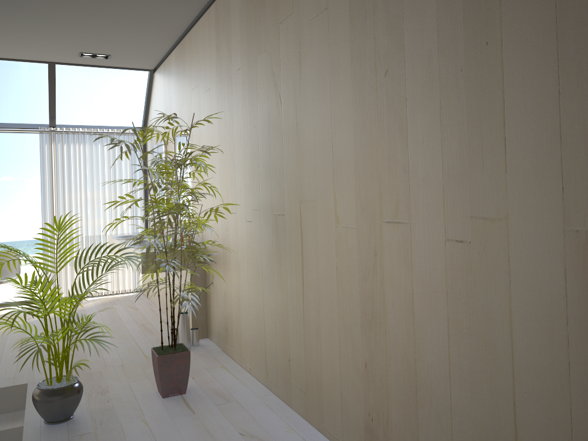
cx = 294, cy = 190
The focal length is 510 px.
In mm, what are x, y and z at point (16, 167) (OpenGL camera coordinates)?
(-8233, 671, -15073)

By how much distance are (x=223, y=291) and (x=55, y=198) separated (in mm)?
3274

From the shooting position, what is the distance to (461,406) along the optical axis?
1.68 meters

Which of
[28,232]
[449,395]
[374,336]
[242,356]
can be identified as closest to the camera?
[449,395]

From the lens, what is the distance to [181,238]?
3064 millimetres

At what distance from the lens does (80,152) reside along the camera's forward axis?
6.22m

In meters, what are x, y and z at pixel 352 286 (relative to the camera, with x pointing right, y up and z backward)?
(0.26, -0.43, -2.27)

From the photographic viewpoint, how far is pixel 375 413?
2131 mm

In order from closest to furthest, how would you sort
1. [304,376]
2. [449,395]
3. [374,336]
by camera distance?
[449,395] < [374,336] < [304,376]

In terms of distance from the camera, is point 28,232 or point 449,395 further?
point 28,232

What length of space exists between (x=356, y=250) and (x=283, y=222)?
758 millimetres

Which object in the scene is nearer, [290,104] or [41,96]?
[290,104]

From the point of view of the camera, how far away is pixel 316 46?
2511 mm

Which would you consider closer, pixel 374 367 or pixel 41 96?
pixel 374 367

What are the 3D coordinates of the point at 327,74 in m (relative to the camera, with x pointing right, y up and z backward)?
(0.16, 0.55, -2.42)

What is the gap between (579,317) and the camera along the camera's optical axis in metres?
1.30

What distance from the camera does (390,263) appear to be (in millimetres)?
2014

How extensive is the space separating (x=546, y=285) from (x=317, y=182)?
1.31 meters

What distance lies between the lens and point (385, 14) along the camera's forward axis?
78.8 inches

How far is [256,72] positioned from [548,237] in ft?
7.31

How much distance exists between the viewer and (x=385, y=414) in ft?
6.80

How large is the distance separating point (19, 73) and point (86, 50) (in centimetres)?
1182

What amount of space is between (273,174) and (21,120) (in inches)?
578
